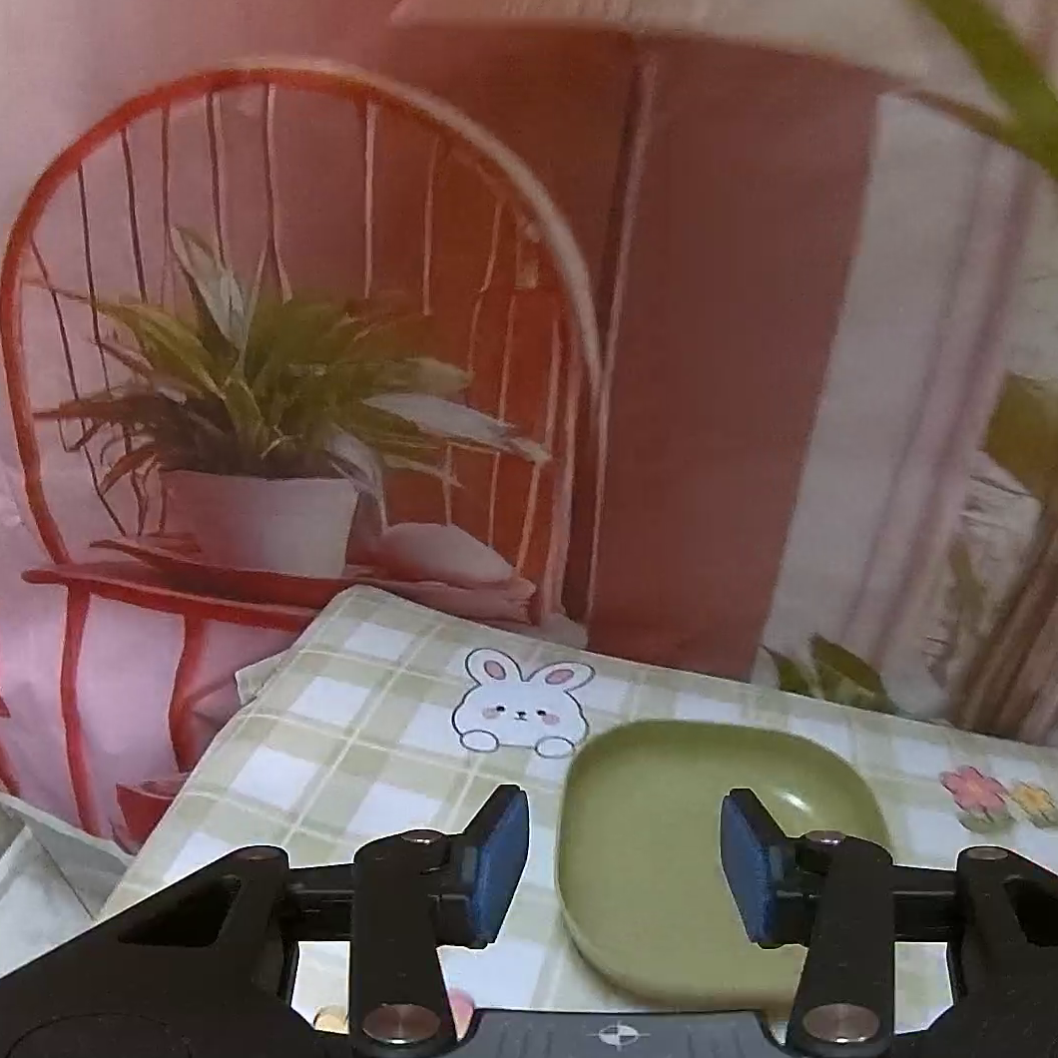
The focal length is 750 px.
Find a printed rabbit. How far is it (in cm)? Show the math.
Position in the image: (520, 711)
Edges: (465, 697), (583, 716)
Size in pixels = √((583 − 465)² + (716 − 697)²) = 120 px
Real size ≈ 6.4 cm
Depth = focal length × real size / size in pixels = 750 × 6.4 / 120 = 40.0 cm
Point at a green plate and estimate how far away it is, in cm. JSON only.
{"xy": [647, 904], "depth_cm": 29.8}
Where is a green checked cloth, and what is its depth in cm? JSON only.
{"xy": [347, 752], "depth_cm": 35.0}
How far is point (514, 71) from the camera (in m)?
0.265
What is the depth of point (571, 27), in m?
0.251
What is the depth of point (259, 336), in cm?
35.8
